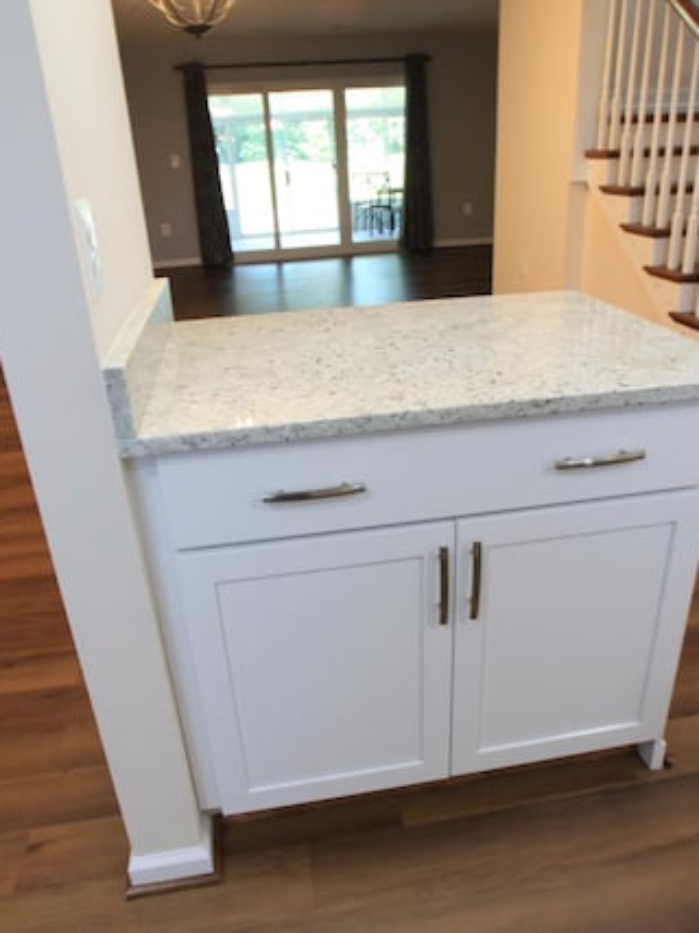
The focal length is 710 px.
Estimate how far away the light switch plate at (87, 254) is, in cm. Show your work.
Edge pixels: (81, 198), (98, 300)
Real size ≈ 13.8 cm
Size in pixels = √((98 − 81)² + (300 − 198)²) = 103 px
Distance = focal length × real size / size in pixels = 710 × 13.8 / 103 = 95.1 cm
